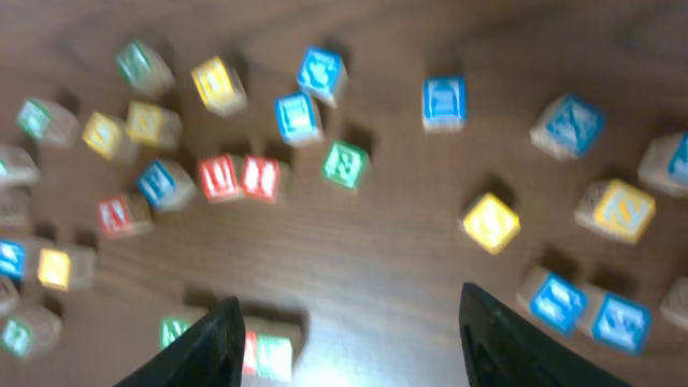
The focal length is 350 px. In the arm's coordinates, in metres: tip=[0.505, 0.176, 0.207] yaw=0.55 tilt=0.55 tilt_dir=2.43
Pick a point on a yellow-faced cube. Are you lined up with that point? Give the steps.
Yellow-faced cube: at (490, 220)
Going straight down, the gripper lands at: (386, 254)
Gap right in the image: about 0.078 m
Gap up in the image: about 0.028 m
Image right, in the arm's axes = (cos(yaw), sin(yaw)) = (cos(0.55), sin(0.55)) = (0.853, 0.523)
Image up, in the arm's axes = (-sin(yaw), cos(yaw)) = (-0.523, 0.853)
Move = gap right * image right + gap up * image up = 0.078 * (0.853, 0.523) + 0.028 * (-0.523, 0.853) = (0.052, 0.065) m
Goal = tip + move = (0.505, 0.176) + (0.052, 0.065) = (0.557, 0.241) m
Distance to move = sqrt(0.052^2 + 0.065^2) = 0.083 m
Lined up (within 0.02 m)? 0.083 >= 0.02, so no
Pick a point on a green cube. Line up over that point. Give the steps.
Green cube: at (345, 166)
Going straight down, the gripper lands at: (386, 254)
Gap right in the image: about -0.030 m
Gap up in the image: about 0.071 m
Image right, in the arm's axes = (cos(yaw), sin(yaw)) = (cos(0.55), sin(0.55)) = (0.853, 0.523)
Image up, in the arm's axes = (-sin(yaw), cos(yaw)) = (-0.523, 0.853)
Move = gap right * image right + gap up * image up = -0.030 * (0.853, 0.523) + 0.071 * (-0.523, 0.853) = (-0.063, 0.045) m
Goal = tip + move = (0.505, 0.176) + (-0.063, 0.045) = (0.442, 0.221) m
Distance to move = sqrt((-0.063)^2 + 0.045^2) = 0.077 m
Lined up to begin with (within 0.02 m)? 0.077 >= 0.02, so no
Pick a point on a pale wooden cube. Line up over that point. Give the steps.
Pale wooden cube: at (46, 119)
Going straight down, the gripper lands at: (386, 254)
Gap right in the image: about -0.322 m
Gap up in the image: about 0.122 m
Image right, in the arm's axes = (cos(yaw), sin(yaw)) = (cos(0.55), sin(0.55)) = (0.853, 0.523)
Image up, in the arm's axes = (-sin(yaw), cos(yaw)) = (-0.523, 0.853)
Move = gap right * image right + gap up * image up = -0.322 * (0.853, 0.523) + 0.122 * (-0.523, 0.853) = (-0.338, -0.064) m
Goal = tip + move = (0.505, 0.176) + (-0.338, -0.064) = (0.167, 0.112) m
Distance to move = sqrt((-0.338)^2 + (-0.064)^2) = 0.344 m
Lined up to begin with (within 0.02 m)? 0.344 >= 0.02, so no
